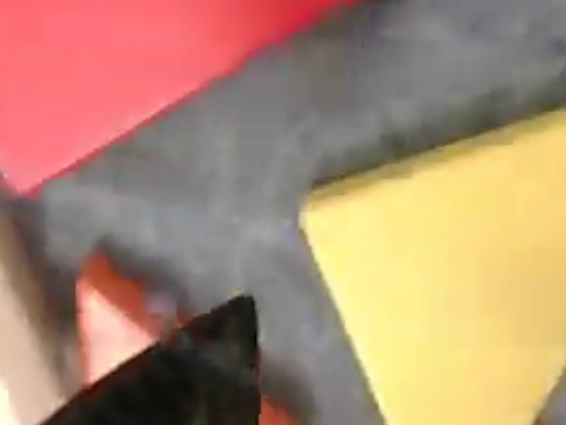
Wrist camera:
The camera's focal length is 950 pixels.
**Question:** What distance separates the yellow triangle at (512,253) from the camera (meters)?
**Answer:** 0.147 meters

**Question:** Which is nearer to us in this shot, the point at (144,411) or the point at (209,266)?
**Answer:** the point at (144,411)

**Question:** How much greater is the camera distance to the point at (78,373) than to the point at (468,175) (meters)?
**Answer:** 0.026 meters

